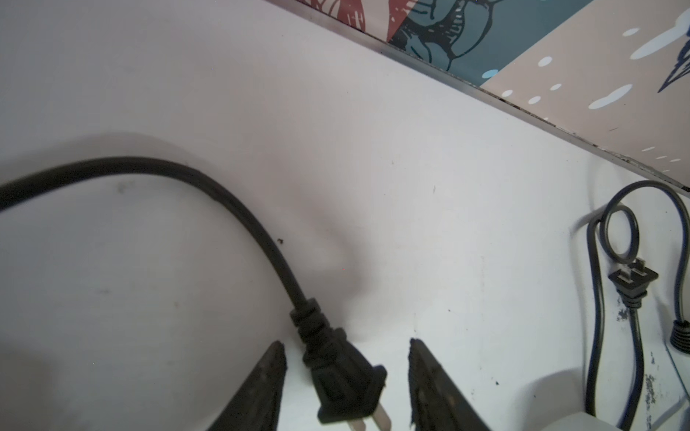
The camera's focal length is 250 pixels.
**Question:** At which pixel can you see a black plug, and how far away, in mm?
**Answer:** (346, 381), 88 mm

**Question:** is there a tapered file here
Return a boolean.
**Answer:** False

